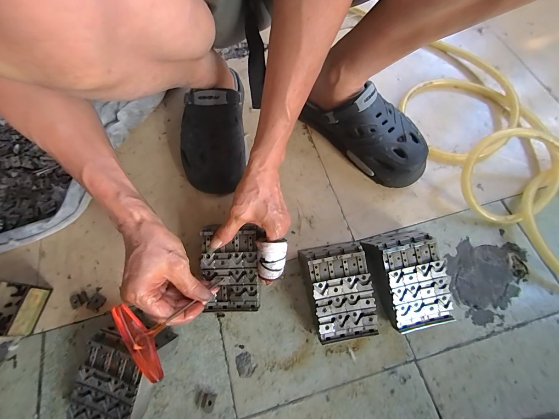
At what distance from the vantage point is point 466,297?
40.3 centimetres

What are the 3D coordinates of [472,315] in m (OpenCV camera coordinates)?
(0.281, 0.154, 0.393)

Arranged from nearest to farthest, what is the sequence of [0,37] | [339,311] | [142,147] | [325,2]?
[0,37]
[325,2]
[339,311]
[142,147]

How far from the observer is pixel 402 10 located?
285 mm

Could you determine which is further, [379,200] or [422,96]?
[422,96]

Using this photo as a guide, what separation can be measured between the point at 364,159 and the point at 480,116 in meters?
0.29

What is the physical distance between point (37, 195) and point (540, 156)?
35.81 inches

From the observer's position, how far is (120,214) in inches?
11.98

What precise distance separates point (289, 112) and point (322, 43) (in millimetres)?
76

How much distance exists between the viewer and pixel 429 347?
1.235ft

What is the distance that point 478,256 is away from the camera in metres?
0.42

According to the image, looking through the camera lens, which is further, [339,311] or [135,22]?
[339,311]

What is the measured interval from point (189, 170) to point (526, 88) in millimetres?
703

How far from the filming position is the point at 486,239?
0.43 metres

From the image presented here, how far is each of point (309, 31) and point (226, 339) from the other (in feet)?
1.30

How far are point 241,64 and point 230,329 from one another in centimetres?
56.1

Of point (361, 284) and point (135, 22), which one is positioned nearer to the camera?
point (135, 22)

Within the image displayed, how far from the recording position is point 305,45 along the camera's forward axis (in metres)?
0.28

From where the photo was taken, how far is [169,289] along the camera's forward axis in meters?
0.33

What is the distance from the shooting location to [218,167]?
436 mm

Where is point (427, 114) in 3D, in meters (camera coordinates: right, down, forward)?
(0.295, -0.191, 0.540)

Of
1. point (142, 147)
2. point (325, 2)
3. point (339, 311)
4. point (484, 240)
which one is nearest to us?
point (325, 2)

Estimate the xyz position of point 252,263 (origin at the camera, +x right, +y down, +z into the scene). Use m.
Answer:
(-0.038, 0.076, 0.379)
